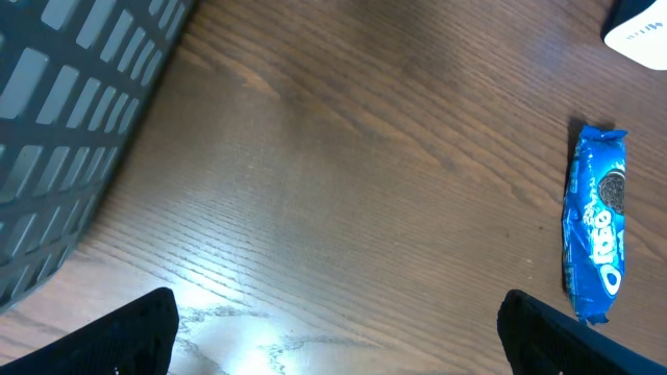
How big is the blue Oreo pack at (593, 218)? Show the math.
Actual size ≈ 20.2 cm
Edges: (592, 323), (595, 128)
Size in pixels = √((595 − 592)² + (323 − 128)²) = 195 px
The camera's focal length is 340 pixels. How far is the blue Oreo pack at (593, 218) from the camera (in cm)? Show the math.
Depth = focal length × actual size / size in pixels = 340 × 20.2 / 195 = 35.2 cm
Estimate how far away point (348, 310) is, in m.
0.31
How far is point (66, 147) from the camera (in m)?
0.18
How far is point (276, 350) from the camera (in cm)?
30.3
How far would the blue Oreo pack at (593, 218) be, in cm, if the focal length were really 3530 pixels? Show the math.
Depth = focal length × actual size / size in pixels = 3530 × 20.2 / 195 = 365.7 cm
